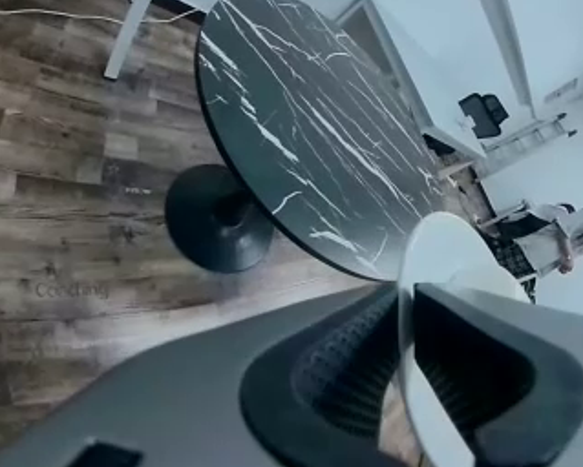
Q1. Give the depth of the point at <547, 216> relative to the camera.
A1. About 2018 millimetres from the camera.

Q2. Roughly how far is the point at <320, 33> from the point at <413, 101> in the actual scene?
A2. approx 560 millimetres

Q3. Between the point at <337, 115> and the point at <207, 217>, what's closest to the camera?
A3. The point at <337, 115> is the nearer one.

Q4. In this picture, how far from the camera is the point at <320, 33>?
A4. Maybe 648 millimetres.

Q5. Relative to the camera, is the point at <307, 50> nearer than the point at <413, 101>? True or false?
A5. true

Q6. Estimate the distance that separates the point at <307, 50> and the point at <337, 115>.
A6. I get 194 millimetres.

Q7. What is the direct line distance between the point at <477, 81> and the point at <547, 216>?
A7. Roughly 1673 millimetres.

